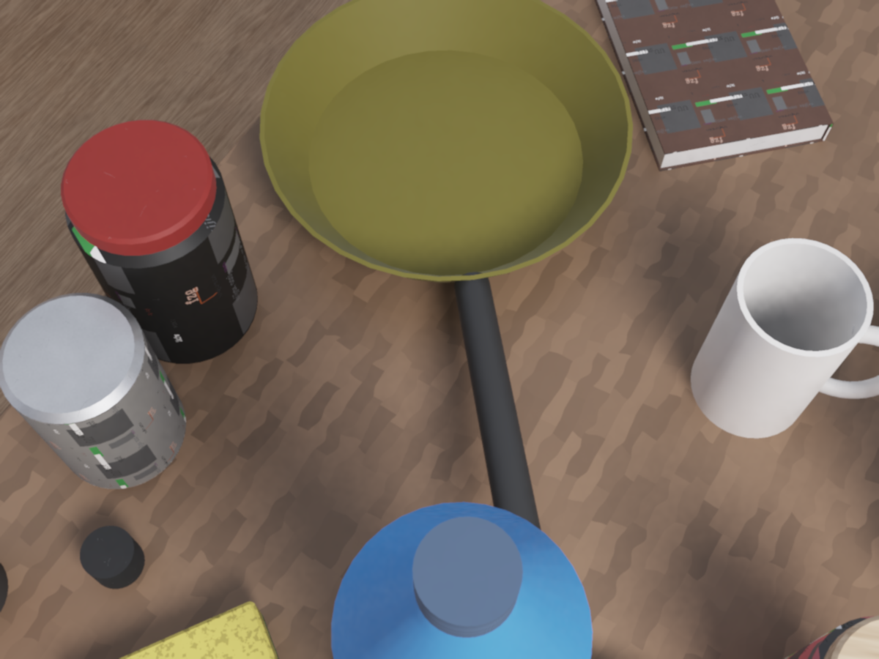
- Tell me the distance between the camera and the can at 93,389. I need it in cm.
- Roughly 53.3 centimetres.
- Checking: how far is the pan at 450,160 from my camera right now, in cm?
- Roughly 72.4 centimetres.
- How far into the scene is the jar at 162,237, counting from the camera, in cm?
- Roughly 53.7 centimetres.
- Is it more than 100 centimetres from the camera to the spot at pixel 1,591? Return a boolean.
- False
- the depth at the cap at 112,557, in cm?
- Roughly 58.1 centimetres.
- Which is at a greater distance from the camera, the spot at pixel 284,546 or the spot at pixel 496,586?
- The spot at pixel 284,546.
- How much is the distance from the jar at 162,237 to the cap at 112,557, in cm?
- Roughly 18.0 centimetres.
